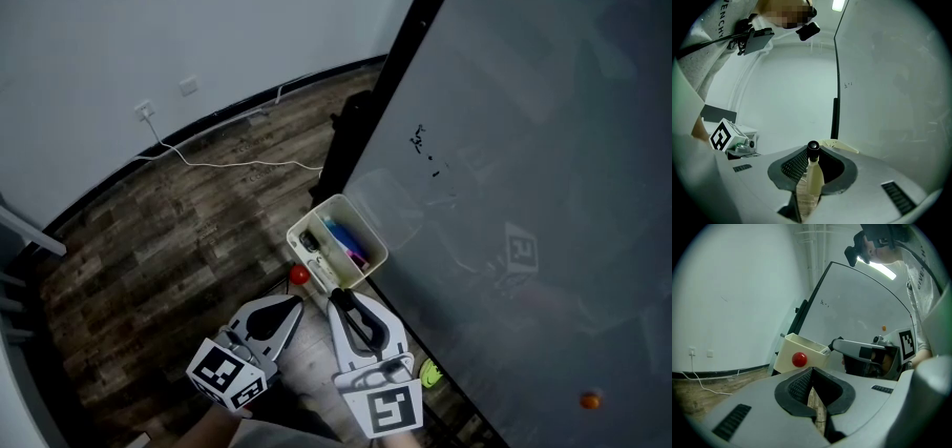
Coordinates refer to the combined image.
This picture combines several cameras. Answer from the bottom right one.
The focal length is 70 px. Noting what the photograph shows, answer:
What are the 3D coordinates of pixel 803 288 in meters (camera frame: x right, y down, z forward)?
(-0.287, -1.666, 2.010)

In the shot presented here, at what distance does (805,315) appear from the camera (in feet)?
0.895

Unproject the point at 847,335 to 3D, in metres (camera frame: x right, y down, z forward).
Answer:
(0.153, 0.001, 0.264)

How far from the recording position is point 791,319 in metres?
2.084

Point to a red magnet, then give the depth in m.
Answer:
[799, 360], 0.122 m

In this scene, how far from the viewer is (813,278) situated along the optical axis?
197.7 cm

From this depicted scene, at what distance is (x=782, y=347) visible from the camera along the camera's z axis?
145 millimetres

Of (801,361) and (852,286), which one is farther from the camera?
(852,286)

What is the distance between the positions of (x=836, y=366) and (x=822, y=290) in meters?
0.370

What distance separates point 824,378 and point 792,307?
2184mm

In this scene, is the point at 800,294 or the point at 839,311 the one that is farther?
the point at 800,294

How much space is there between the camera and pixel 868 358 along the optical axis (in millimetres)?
91

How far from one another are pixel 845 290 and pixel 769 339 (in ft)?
5.764

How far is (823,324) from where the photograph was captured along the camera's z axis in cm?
27.2

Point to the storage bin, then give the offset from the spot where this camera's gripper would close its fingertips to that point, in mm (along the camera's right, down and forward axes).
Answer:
[786,353], offset (-65, -12, 32)

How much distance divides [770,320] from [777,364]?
152.4cm

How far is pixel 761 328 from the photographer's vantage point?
1.188 meters

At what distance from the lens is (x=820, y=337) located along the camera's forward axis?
0.259 m

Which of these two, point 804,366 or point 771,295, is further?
point 771,295
